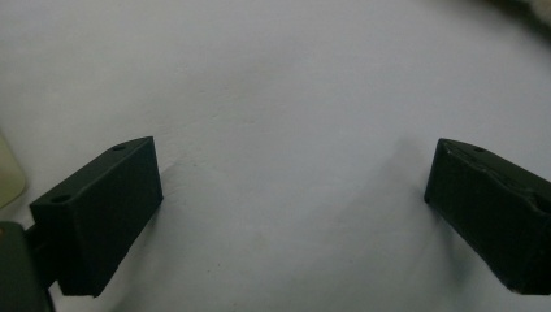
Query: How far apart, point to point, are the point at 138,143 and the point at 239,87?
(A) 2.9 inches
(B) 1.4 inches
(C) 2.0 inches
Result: (C) 2.0 inches
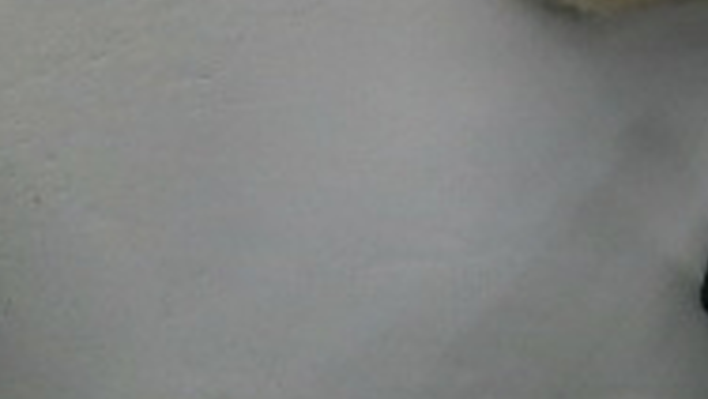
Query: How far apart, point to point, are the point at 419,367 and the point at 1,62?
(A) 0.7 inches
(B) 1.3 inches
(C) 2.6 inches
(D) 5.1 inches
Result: (C) 2.6 inches
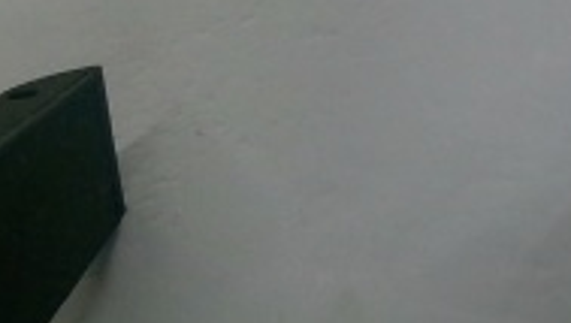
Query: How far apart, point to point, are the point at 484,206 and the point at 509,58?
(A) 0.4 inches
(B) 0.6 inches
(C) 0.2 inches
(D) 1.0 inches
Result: (D) 1.0 inches
